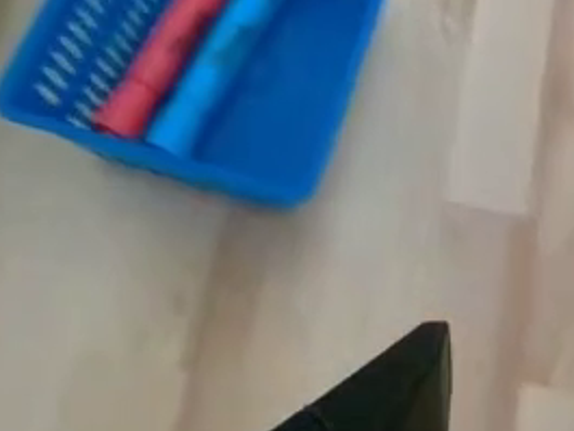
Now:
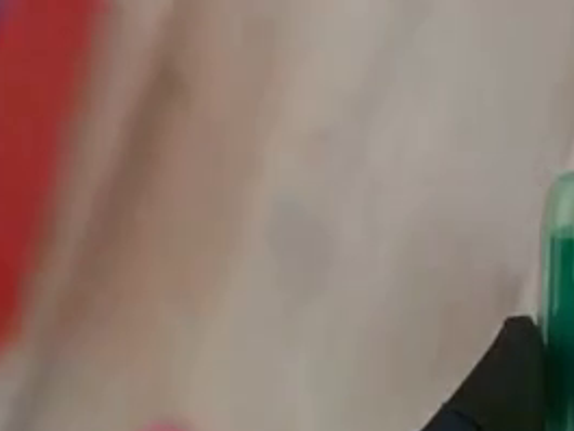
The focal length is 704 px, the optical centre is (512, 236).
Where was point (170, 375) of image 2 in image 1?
out of view
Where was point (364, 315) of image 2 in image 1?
out of view
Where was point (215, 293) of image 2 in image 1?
out of view
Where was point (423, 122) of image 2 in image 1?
out of view
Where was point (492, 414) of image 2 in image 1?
on the gripper
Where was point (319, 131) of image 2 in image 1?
out of view
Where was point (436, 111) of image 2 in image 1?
out of view
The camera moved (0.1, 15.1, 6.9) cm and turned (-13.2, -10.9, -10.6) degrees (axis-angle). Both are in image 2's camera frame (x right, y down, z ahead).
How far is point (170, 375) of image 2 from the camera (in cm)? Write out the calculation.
Match in image 1: out of view, so can't triangulate
Estimated depth ~ 22.4 cm
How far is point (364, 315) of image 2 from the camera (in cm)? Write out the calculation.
Match in image 1: out of view, so can't triangulate
Estimated depth ~ 23.1 cm
